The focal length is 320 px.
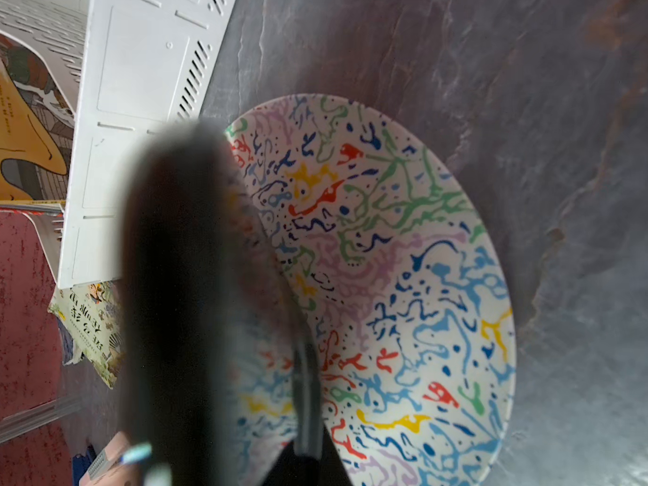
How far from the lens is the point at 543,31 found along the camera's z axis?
137 mm

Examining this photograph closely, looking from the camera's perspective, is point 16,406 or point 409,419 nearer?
point 409,419

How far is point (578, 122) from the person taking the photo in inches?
5.26

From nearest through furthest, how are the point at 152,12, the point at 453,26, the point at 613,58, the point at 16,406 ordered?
the point at 613,58
the point at 453,26
the point at 152,12
the point at 16,406

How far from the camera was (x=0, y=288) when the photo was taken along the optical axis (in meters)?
0.469

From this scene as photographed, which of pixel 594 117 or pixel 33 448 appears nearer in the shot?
pixel 594 117

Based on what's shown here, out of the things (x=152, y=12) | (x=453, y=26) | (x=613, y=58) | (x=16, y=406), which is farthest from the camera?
(x=16, y=406)

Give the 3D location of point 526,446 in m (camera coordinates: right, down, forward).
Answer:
(0.086, 0.083, 0.150)

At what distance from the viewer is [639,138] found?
12.6 centimetres

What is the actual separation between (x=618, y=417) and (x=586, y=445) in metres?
0.016

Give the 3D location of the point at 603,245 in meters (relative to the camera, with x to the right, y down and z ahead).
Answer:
(0.100, 0.001, 0.133)

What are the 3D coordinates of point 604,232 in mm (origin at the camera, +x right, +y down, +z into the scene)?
(100, -3, 132)

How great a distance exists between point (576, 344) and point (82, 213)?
0.317 meters

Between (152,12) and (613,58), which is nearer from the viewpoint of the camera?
(613,58)

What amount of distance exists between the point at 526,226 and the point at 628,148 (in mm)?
37

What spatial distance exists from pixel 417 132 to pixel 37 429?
1.051 m

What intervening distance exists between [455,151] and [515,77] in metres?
0.032

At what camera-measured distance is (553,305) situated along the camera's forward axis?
142mm

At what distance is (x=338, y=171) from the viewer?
158mm

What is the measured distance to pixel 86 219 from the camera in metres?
0.242

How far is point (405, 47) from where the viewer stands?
164mm

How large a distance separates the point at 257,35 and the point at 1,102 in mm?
214

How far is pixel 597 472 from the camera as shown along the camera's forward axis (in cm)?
13.9
